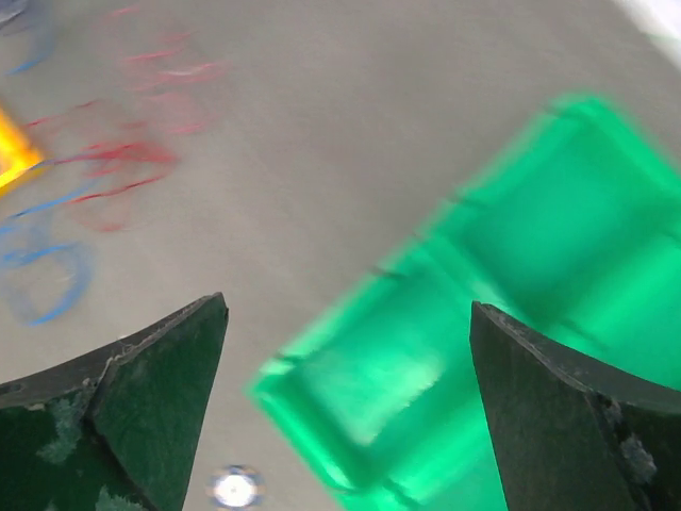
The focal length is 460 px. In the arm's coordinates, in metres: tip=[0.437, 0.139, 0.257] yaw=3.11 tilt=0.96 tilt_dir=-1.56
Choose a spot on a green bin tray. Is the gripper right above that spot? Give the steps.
Green bin tray: pixel (579, 240)
Going straight down, the gripper lands at: (362, 301)
Offset right in the image ≈ 0.173 m
Offset up in the image ≈ 0.049 m
Image right, in the arm's axes = (cos(yaw), sin(yaw)) = (cos(3.11), sin(3.11)) = (-1.000, 0.032)
Image up, in the arm's axes = (-sin(yaw), cos(yaw)) = (-0.032, -1.000)
Move = offset right × image right + offset up × image up = 0.173 × (-1.000, 0.032) + 0.049 × (-0.032, -1.000) = (-0.175, -0.043) m
New position = tip + move = (0.437, 0.139) + (-0.175, -0.043) = (0.262, 0.096) m
Length of the move = √((-0.175)² + (-0.043)²) = 0.180 m
Lined up (within 0.02 m)? 0.180 ≥ 0.02, so no
